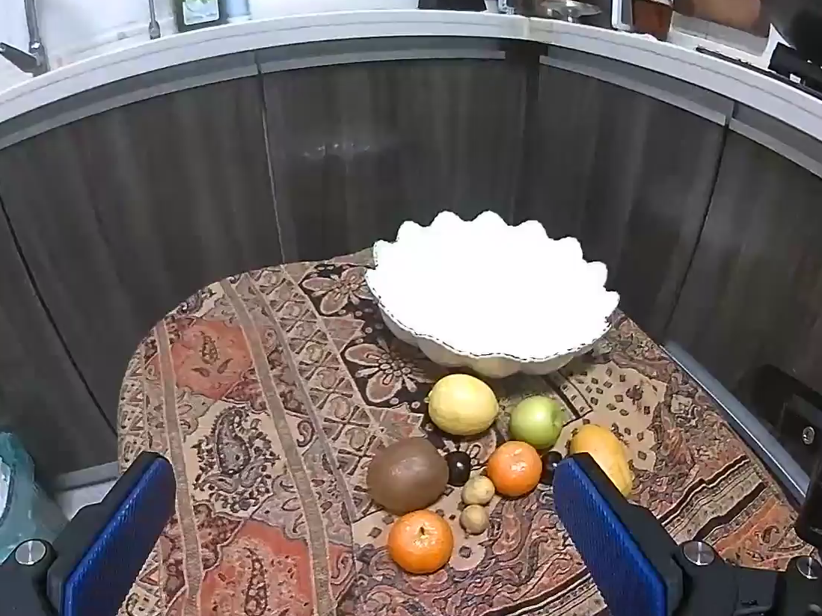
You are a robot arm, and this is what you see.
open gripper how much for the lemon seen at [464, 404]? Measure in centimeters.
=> 6.4 centimeters
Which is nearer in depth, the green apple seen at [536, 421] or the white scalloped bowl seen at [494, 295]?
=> the green apple
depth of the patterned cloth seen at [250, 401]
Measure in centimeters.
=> 45.2 centimeters
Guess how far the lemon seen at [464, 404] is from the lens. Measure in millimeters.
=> 387 millimeters
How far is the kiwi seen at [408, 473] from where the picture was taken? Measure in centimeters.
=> 33.7 centimeters
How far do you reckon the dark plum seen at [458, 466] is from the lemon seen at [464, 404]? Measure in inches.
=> 2.1 inches
